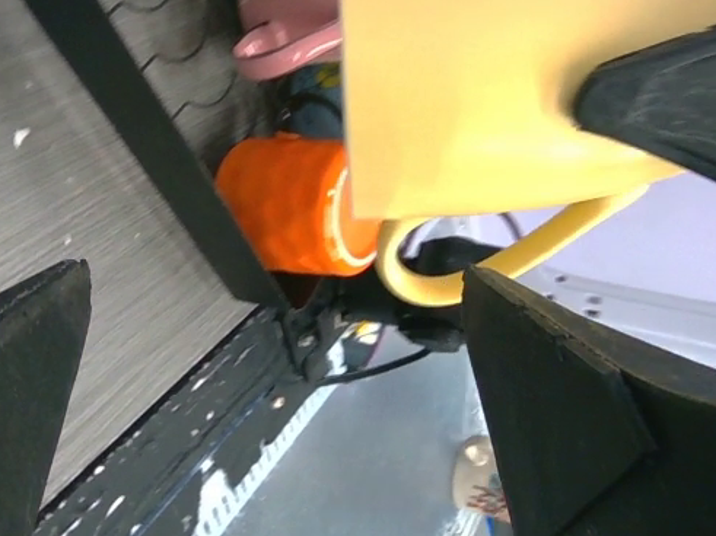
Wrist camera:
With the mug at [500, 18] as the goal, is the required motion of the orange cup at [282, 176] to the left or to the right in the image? right
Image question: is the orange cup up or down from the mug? down
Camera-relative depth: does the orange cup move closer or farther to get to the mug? closer
